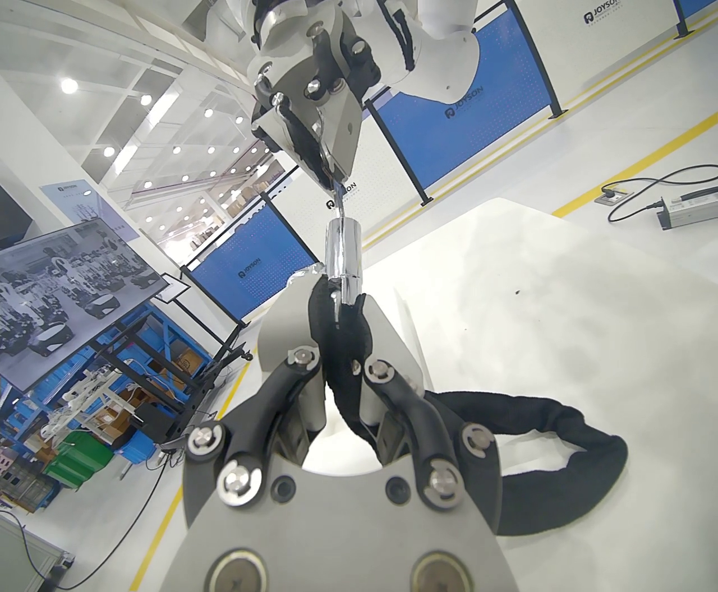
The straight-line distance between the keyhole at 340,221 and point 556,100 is 11.3 feet.
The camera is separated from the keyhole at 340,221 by 0.5 feet.
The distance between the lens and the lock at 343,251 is 0.4 feet.
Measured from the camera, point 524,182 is 6.1 feet away.
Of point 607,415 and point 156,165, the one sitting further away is point 156,165.
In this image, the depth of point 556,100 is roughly 7.6 feet.
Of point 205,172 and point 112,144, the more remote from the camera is point 205,172.
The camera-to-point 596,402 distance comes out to 0.6 feet.
